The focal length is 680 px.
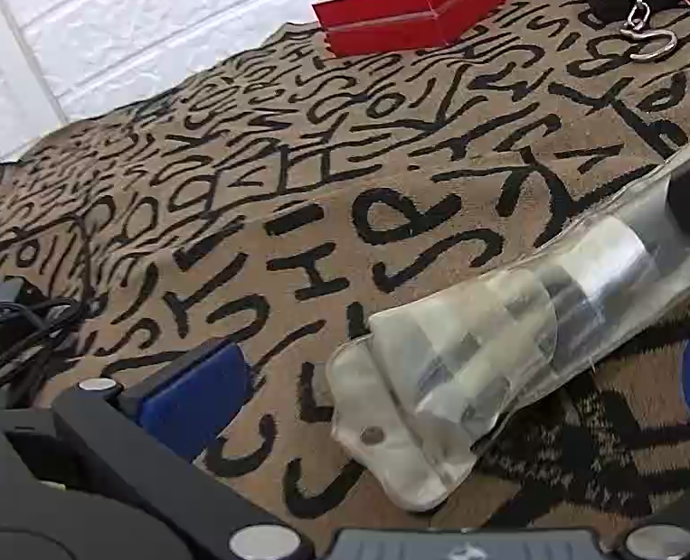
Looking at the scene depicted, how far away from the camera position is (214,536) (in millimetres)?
67

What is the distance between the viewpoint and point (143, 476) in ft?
0.259

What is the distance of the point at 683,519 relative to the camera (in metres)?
0.061

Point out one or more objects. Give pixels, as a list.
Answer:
- clear plastic pouch [493,325]
- hook [649,35]

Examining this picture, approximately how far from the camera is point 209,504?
2.95 inches

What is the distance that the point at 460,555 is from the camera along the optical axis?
0.061 meters
